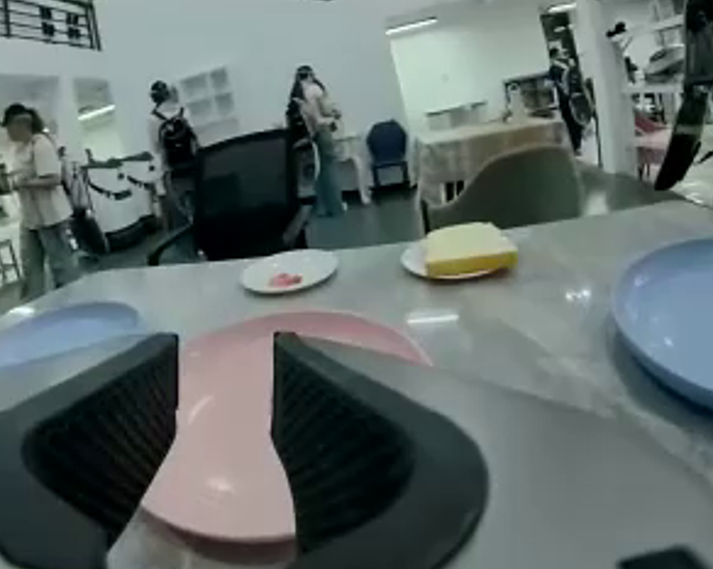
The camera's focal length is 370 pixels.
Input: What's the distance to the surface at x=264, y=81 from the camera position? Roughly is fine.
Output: Looks like 360 centimeters.
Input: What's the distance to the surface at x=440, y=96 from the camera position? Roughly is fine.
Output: Looks like 555 centimeters.
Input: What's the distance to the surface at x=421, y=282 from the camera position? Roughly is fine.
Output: Looks like 49 centimeters.
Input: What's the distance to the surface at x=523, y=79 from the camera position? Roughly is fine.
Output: Looks like 537 centimeters.
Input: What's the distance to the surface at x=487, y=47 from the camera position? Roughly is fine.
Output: Looks like 524 centimeters.
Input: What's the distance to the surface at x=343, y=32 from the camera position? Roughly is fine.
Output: Looks like 351 centimeters.
